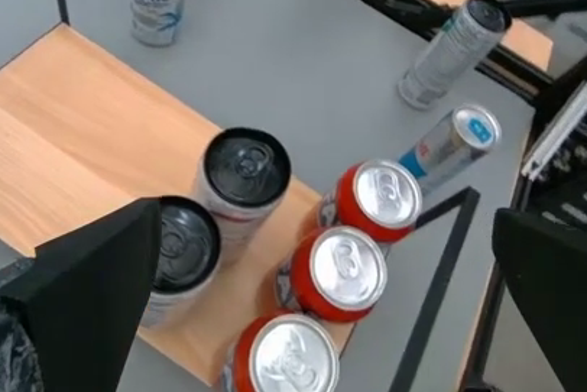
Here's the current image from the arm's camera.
1. In OpenGL-style texture coordinates with v = 0 at the bottom of the image, which has the greater v, the dark-topped can seen at 243,172 or the red can seen at 330,281?
the dark-topped can
2. If the photo were read like a map with north at the top, which of the red can seen at 330,281 or the dark-topped can seen at 243,172 would be further north?
the dark-topped can
